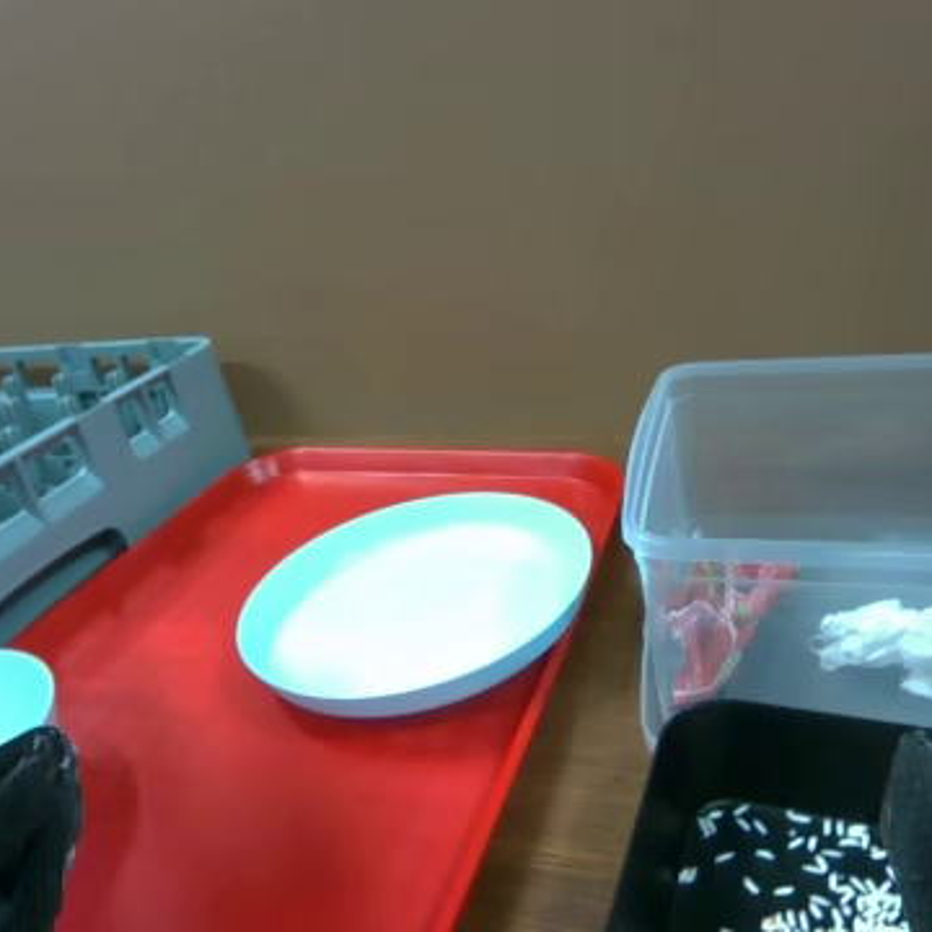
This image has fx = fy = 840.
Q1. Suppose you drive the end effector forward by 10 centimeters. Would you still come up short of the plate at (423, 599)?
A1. Yes

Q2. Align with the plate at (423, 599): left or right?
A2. I'd say left.

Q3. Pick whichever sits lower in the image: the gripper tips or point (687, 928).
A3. In the image, point (687, 928) appears lower than the gripper tips.

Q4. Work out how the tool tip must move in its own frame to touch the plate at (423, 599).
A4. Shift 3.4 centimeters left, 18.6 centimeters down and 31.4 centimeters forward.

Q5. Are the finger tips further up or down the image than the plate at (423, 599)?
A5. In the image, the finger tips appear further down.

